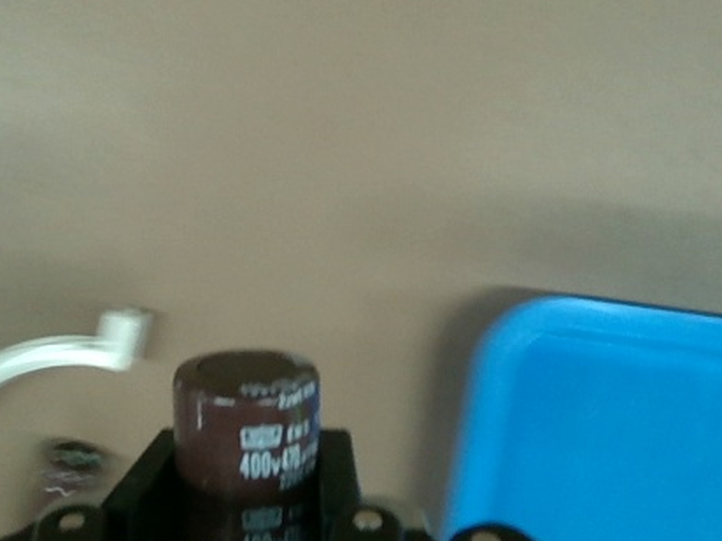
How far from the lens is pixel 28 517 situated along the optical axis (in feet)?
1.105

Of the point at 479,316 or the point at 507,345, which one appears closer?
the point at 507,345

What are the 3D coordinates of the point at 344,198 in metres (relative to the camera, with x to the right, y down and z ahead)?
(-0.008, -0.035, 0.325)

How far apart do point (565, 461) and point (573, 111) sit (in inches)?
6.76

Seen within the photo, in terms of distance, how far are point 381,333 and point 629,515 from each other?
0.156m

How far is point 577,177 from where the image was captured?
0.332 meters

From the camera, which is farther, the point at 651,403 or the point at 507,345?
the point at 651,403

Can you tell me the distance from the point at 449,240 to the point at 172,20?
0.168m

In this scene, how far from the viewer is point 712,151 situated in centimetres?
33.6

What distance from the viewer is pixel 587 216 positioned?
33.6cm

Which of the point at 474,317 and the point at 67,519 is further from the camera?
the point at 474,317

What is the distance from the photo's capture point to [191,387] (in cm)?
12.8

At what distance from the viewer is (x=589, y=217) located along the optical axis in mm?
336

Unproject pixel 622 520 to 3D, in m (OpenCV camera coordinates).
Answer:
(0.130, 0.125, 0.361)

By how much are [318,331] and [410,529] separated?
208mm

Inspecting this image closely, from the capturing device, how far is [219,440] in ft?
0.415

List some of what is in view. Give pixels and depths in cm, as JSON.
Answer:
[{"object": "dark brown cylindrical capacitor", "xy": [246, 445], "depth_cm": 12.6}]

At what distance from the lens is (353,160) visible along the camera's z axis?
1.056 ft
